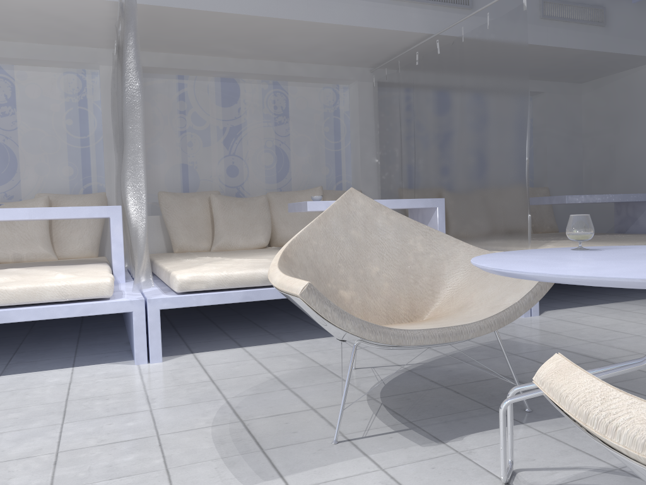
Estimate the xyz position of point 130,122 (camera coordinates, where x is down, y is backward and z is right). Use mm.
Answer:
(-559, -2603, -897)

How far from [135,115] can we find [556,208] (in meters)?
4.81

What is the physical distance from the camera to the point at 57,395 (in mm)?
2127

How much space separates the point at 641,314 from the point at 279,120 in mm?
3255

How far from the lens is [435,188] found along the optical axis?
4.26 meters

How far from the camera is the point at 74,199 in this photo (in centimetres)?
424

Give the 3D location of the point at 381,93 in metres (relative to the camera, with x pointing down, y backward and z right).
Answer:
(-1.32, -4.99, 0.52)

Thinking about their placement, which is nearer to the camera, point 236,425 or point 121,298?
point 236,425

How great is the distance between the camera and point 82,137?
4464 mm

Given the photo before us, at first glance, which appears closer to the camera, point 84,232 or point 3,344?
point 3,344

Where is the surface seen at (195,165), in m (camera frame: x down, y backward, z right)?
(-0.66, -4.80, -1.10)

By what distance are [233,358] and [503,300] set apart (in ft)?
4.39

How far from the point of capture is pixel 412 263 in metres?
2.16

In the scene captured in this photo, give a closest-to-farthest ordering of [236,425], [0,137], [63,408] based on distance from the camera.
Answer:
[236,425], [63,408], [0,137]

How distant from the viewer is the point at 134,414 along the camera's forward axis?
189 cm

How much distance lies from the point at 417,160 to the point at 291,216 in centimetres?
116

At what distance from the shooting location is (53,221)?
4.15m

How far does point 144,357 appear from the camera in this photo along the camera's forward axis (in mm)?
2557

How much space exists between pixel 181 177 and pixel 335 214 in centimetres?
289

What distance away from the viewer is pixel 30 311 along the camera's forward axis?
238 centimetres

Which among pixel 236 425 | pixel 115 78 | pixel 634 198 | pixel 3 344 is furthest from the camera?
pixel 634 198

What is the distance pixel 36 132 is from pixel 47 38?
2.41 feet
